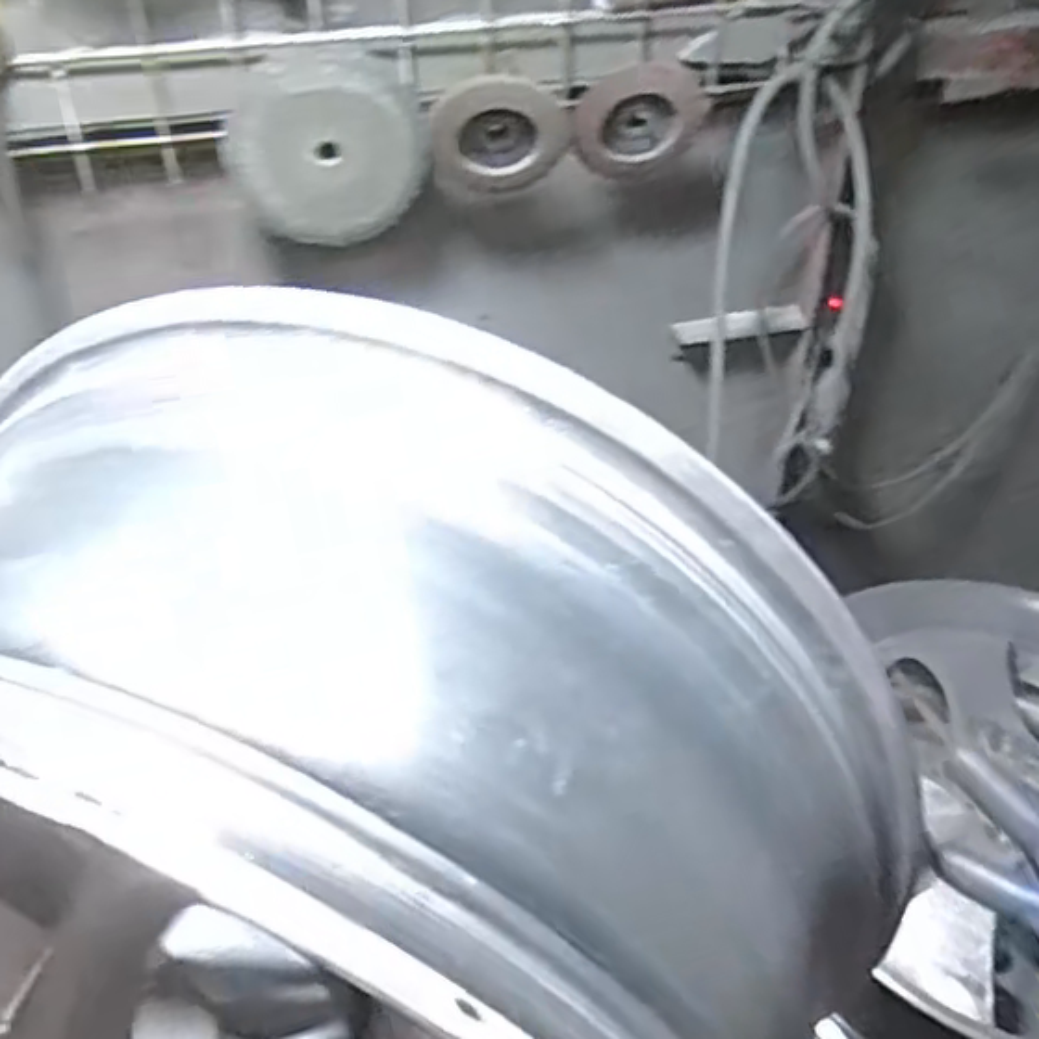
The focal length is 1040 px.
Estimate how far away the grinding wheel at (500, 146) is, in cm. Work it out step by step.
Opposite edges: (429, 136), (571, 136)
Real size ≈ 9.5 cm
Apparent size = 571 - 429 = 142 px
Depth = focal length * real size / apparent size = 1040 * 9.5 / 142 = 69.6 cm
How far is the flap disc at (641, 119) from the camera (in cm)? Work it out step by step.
Opposite edges: (572, 116), (706, 116)
Real size ≈ 9.3 cm
Apparent size = 706 - 572 = 134 px
Depth = focal length * real size / apparent size = 1040 * 9.3 / 134 = 72.2 cm
